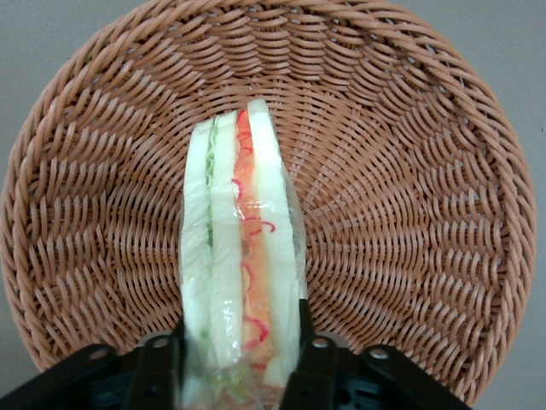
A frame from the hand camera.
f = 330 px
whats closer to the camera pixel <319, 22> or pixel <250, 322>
Pixel <250, 322>.
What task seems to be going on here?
Gripping a wrapped sandwich over a basket
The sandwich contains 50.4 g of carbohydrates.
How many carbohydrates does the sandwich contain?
The sandwich contains 50.4 g of carbohydrates.
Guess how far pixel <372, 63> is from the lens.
181 millimeters.
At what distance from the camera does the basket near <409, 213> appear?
216 millimeters.
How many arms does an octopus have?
Eight arms
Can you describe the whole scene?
A round, brown woven basket sits on a plain grey surface. A sandwich in clear wrapping, with white bread and green and orange-red fillings, is in front of it. Two black gripper fingers are on either side of the sandwich at the bottom of the view.
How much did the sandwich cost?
Can't tell from the photo
